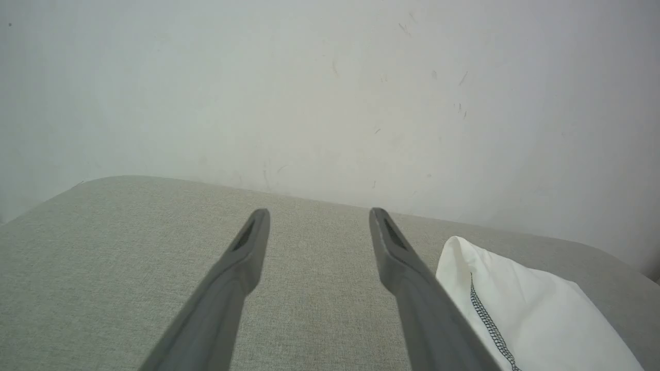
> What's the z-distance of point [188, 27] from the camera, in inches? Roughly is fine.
approximately 19in
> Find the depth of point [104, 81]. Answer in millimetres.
approximately 518mm
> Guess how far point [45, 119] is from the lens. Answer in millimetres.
approximately 553mm
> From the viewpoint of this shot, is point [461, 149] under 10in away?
no
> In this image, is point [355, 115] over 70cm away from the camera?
no
